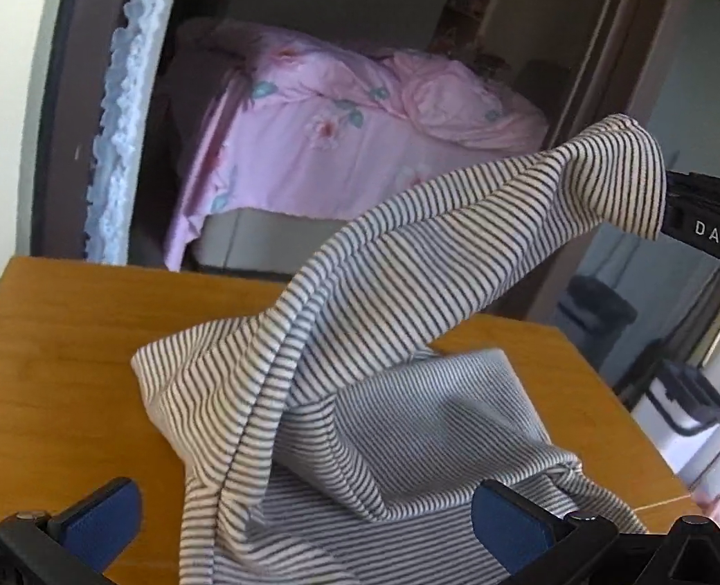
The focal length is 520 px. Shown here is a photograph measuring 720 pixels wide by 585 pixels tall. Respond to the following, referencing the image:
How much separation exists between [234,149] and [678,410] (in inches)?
44.92

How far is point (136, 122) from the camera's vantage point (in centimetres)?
70.6

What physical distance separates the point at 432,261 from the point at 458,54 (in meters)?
3.46

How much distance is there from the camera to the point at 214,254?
126.9 centimetres

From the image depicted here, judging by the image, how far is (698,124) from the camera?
49.81 inches

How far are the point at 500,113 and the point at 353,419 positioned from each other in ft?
3.87

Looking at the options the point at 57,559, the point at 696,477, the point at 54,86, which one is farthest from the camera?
the point at 696,477

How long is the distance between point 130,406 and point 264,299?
6.55 inches

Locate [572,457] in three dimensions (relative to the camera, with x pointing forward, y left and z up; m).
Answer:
(0.319, -0.146, -0.106)

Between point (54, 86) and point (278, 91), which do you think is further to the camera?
point (278, 91)

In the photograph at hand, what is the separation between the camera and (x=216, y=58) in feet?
4.08

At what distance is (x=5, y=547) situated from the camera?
6.8 cm

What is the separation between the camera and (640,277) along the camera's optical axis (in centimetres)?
144.0

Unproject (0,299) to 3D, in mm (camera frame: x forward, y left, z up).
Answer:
(297, 245, 3)

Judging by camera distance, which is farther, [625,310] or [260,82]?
[625,310]

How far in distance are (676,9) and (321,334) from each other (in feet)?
2.83

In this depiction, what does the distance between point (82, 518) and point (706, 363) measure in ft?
5.27

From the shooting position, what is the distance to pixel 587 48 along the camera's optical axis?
2.472 ft

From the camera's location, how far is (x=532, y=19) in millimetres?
2862

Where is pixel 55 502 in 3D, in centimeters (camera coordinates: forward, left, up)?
(19.5, 13.9, -9.4)

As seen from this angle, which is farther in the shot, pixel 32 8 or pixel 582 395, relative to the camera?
pixel 582 395

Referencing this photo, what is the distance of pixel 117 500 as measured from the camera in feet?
0.34

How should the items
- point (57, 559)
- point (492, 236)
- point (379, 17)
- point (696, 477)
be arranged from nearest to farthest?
point (57, 559)
point (492, 236)
point (696, 477)
point (379, 17)
